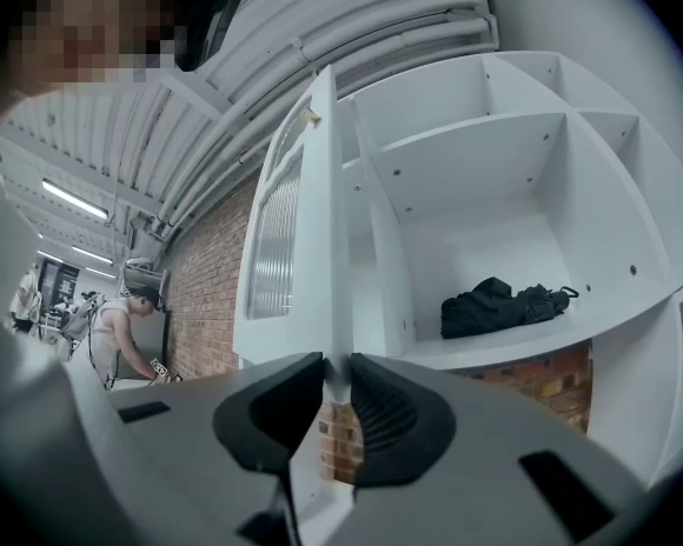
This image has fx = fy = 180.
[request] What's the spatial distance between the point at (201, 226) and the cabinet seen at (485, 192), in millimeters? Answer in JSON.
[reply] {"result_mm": 2229}
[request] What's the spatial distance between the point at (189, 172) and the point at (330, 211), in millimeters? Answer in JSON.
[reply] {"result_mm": 1790}
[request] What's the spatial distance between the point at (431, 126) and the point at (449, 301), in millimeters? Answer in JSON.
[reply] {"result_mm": 544}
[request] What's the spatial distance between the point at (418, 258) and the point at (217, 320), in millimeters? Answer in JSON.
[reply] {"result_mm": 1120}
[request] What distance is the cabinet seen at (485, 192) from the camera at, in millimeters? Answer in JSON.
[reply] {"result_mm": 332}
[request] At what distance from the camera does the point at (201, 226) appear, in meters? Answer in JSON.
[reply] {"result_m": 1.566}
